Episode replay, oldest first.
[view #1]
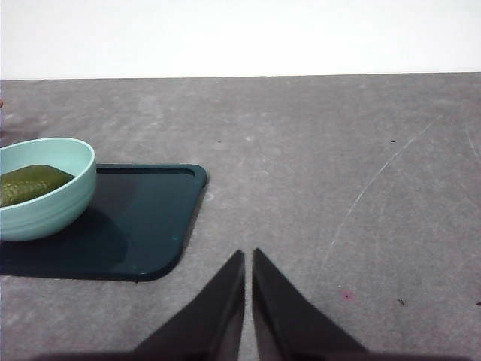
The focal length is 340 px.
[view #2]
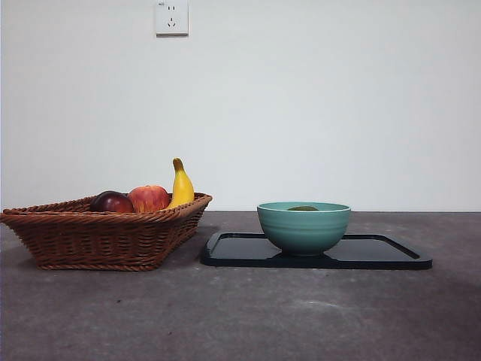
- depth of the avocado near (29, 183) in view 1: 11.4 inches.
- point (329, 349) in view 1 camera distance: 2.6 inches.
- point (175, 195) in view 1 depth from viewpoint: 13.8 inches.
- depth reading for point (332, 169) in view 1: 15.1 inches.
